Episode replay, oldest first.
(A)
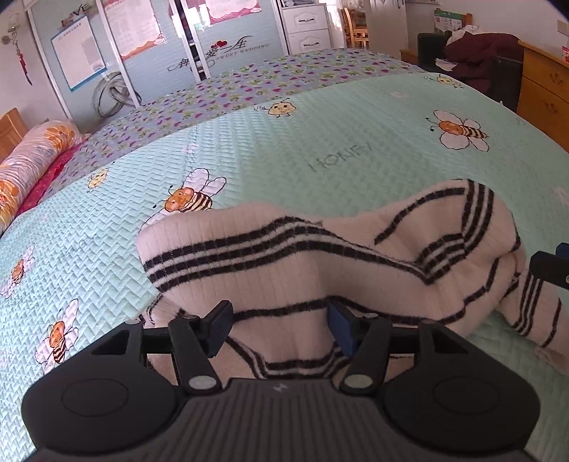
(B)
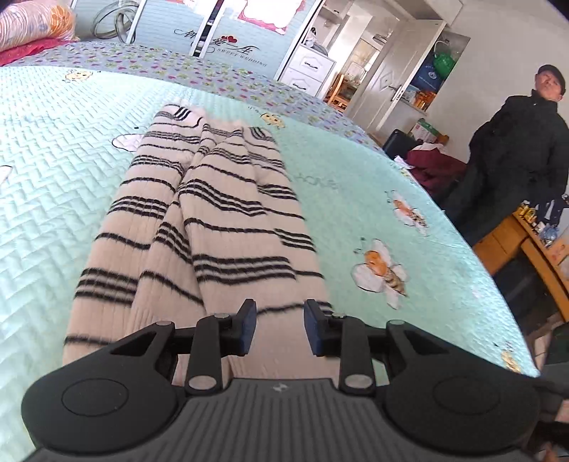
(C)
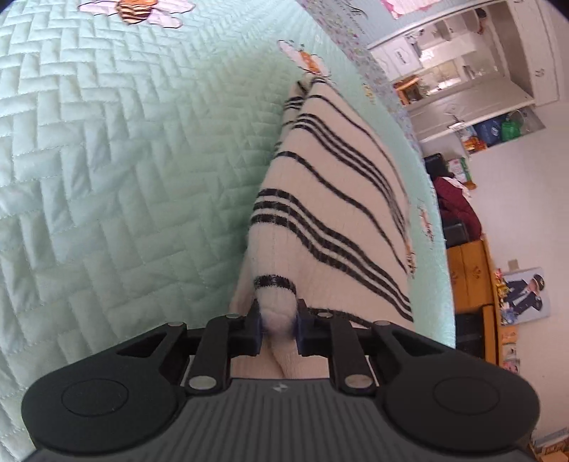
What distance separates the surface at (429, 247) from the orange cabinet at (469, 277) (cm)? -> 92.2 cm.
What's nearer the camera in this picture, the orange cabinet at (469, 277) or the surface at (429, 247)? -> The surface at (429, 247).
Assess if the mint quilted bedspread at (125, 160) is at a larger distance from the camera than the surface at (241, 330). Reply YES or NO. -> YES.
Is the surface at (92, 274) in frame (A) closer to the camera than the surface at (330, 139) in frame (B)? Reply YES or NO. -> YES.
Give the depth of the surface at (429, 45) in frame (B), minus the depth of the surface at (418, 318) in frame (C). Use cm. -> 127.1 cm.
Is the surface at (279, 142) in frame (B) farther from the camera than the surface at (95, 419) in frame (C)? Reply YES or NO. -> YES.
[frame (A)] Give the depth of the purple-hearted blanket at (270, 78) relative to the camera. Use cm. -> 90.9 cm.
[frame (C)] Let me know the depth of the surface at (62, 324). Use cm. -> 9.1 cm.
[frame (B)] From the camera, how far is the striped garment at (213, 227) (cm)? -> 23.9 cm.
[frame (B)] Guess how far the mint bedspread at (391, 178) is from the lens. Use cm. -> 80.3 cm.
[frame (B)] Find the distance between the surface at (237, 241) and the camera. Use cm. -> 24.2 cm.
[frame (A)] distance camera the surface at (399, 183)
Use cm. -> 35.9 cm.
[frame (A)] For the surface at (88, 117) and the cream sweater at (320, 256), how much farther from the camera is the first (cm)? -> 157.9 cm.
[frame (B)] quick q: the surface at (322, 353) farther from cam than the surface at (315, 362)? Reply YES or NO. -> NO.
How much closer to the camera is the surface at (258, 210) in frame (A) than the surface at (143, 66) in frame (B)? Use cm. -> 51.3 cm.
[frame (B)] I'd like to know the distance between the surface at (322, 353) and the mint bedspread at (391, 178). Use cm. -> 83.1 cm.
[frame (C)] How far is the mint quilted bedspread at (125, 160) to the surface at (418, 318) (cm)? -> 54.7 cm.
